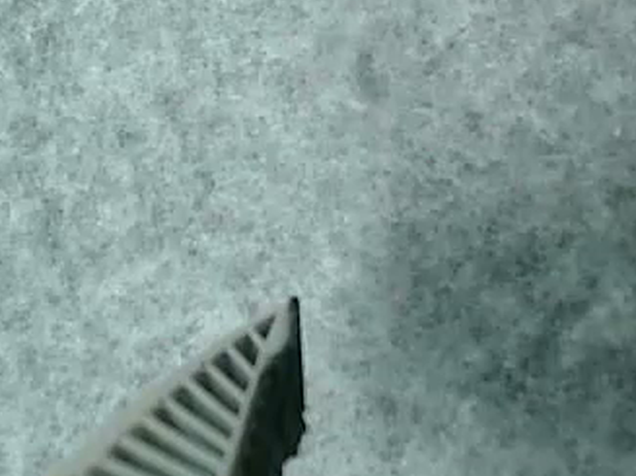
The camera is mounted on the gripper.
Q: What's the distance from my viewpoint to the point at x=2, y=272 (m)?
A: 0.158 m.
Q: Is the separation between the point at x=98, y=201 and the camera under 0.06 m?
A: No.
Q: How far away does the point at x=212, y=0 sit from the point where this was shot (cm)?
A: 15.1 cm.
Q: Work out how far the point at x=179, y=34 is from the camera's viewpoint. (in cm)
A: 15.2 cm.
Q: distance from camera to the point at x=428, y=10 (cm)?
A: 13.6 cm.
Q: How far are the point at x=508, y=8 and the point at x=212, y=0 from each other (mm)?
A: 52 mm.
